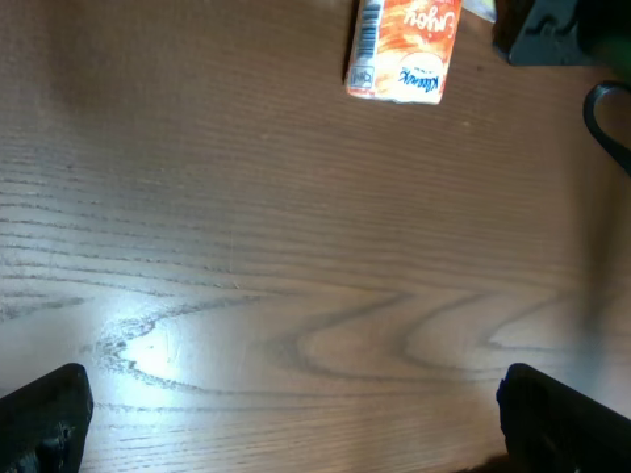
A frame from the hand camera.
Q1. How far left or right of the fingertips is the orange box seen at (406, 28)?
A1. Right: 6.1 centimeters

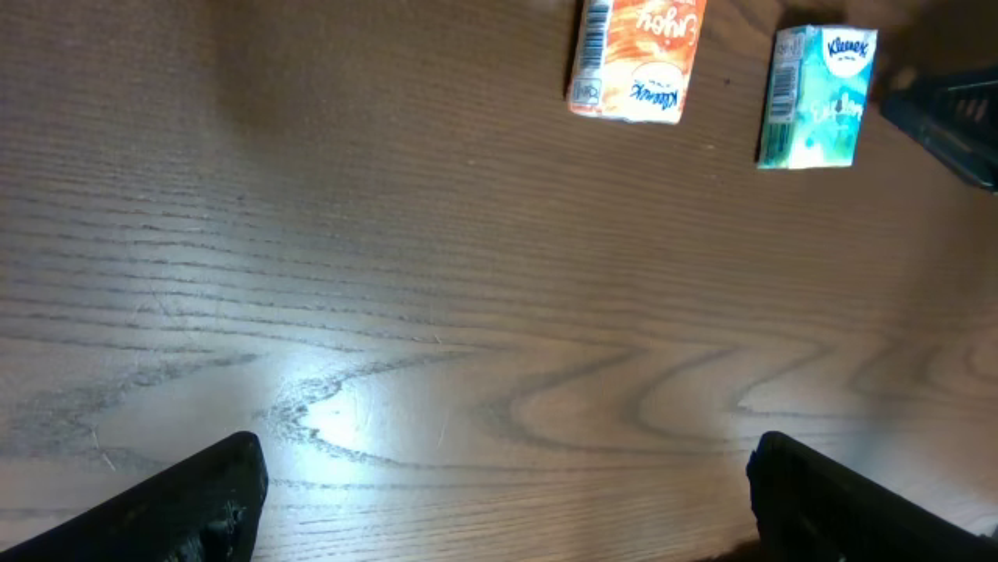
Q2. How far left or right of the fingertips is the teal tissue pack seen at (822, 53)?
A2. Right: 18.4 centimeters

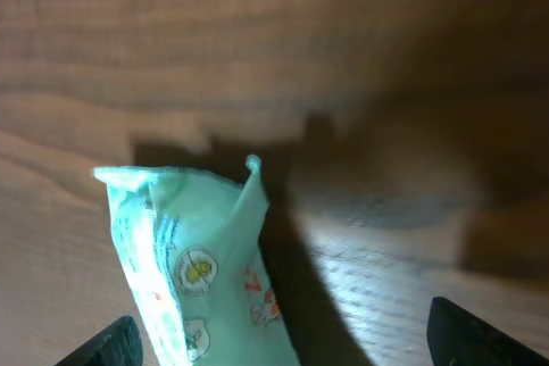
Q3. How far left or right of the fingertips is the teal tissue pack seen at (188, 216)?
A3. Left: 2.3 centimeters

